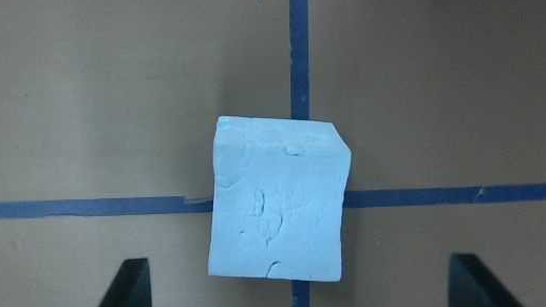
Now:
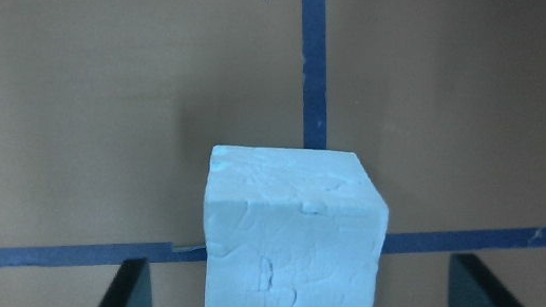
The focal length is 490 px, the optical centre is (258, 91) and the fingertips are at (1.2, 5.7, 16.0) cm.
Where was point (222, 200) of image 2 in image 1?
[227, 144]
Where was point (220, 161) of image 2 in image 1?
[224, 125]
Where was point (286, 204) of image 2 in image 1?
[274, 147]
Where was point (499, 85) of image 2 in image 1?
[444, 69]
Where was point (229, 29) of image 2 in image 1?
[232, 22]
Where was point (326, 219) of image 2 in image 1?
[305, 159]
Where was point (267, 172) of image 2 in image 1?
[261, 131]
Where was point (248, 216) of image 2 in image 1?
[246, 156]
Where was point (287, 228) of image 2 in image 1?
[276, 165]
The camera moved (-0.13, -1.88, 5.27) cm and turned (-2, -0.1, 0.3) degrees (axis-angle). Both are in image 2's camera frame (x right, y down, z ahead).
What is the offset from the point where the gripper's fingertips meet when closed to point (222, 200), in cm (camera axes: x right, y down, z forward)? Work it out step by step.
Same point in image 1: (227, 144)
Lens distortion: small
Corrected for the turn = (227, 144) rotated by (2, 0.1, -0.3) degrees = (228, 127)
Disparity in y = 127 - 200 = -73 px
Pixels from centre = 127 - 91 = 36 px
Depth = (focal length × move down - pixels from centre × move ahead) / disparity = (490 × (-1.88) - 36 × 5.27) / (-73) = (-921.2 - 189.72) / (-73) = -1110.92 / (-73) = 15.2 cm
Right of the camera = (x - centre x) × depth / focal length = (222 - 258) × 15.2 / 490 = -1.1 cm
Down from the camera = (y - centre y) × depth / focal length = (200 - 91) × 15.2 / 490 = 3.4 cm
Offset = (right, down, depth) - fingertips = (-1.1, 3.4, 15.2) - (1.2, 5.7, 16.0) = (-2.3, -2.3, -0.8) cm
Between the fingers? no
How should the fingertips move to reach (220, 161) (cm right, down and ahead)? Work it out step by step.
Same point in image 1: (224, 125)
Lens distortion: small
Corrected for the turn = (224, 125) rotated by (2, 0.1, -0.3) degrees = (225, 108)
Disparity in y = 108 - 161 = -53 px
Pixels from centre = 108 - 91 = 17 px
Depth = (focal length × move down - pixels from centre × move ahead) / disparity = (490 × (-1.88) - 17 × 5.27) / (-53) = (-921.2 - 89.59) / (-53) = -1010.79 / (-53) = 19.1 cm
Right of the camera = (x - centre x) × depth / focal length = (220 - 258) × 19.1 / 490 = -1.5 cm
Down from the camera = (y - centre y) × depth / focal length = (161 - 91) × 19.1 / 490 = 2.7 cm
Offset = (right, down, depth) - fingertips = (-1.5, 2.7, 19.1) - (1.2, 5.7, 16.0) = (-2.7, -3.0, 3.1) cm
Between the fingers? no
